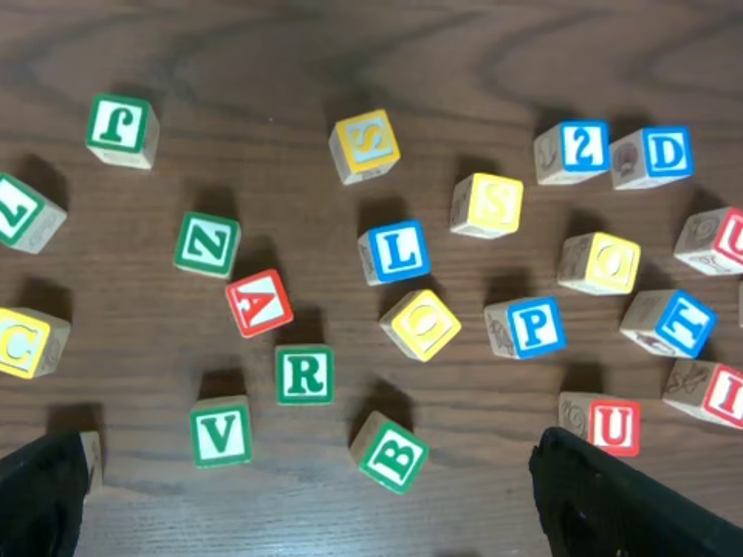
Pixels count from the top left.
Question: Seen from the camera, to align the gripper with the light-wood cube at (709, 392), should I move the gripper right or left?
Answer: Right.

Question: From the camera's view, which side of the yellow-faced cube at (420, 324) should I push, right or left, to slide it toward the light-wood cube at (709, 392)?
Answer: Left.

